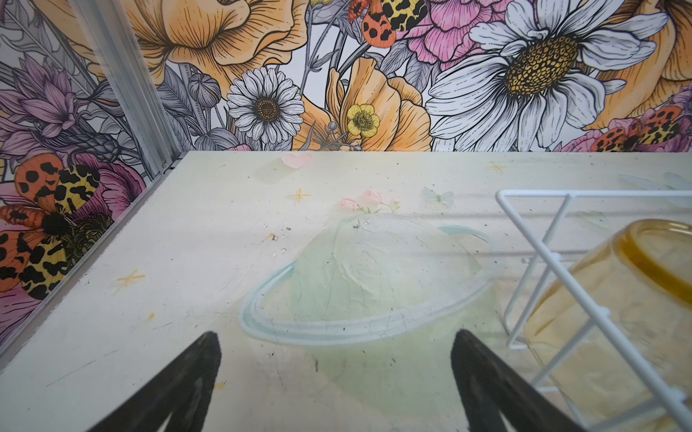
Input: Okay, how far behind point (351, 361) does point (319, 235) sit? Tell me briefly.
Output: Something like 9.5 cm.
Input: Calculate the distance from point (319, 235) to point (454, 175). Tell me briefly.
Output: They're about 24.2 cm apart.
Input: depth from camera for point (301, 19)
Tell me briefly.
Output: It's roughly 34.6 cm from the lens.
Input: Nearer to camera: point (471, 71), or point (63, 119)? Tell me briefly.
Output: Point (63, 119) is closer to the camera.
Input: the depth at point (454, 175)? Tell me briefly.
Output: It's 38.3 cm away.
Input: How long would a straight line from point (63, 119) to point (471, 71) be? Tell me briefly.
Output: roughly 56.0 cm
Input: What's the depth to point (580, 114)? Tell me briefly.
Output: It's roughly 43.8 cm from the lens.
